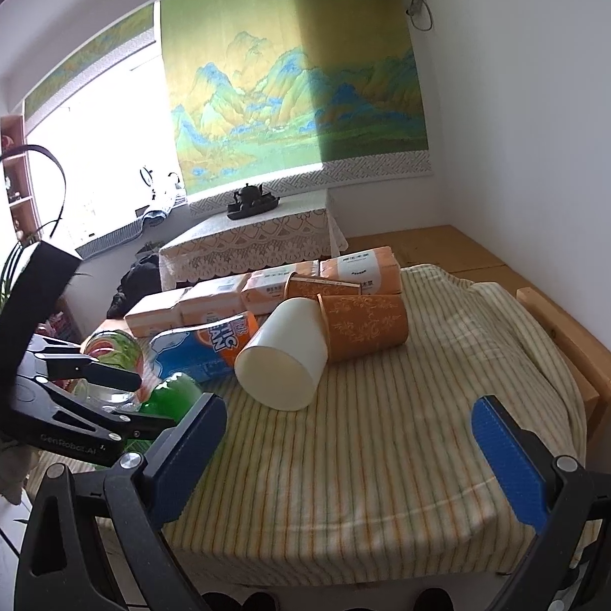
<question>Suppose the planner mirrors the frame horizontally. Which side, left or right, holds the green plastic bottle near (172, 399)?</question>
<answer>Right</answer>
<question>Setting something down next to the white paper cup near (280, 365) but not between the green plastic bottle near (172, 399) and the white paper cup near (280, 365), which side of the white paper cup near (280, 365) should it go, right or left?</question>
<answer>Right</answer>
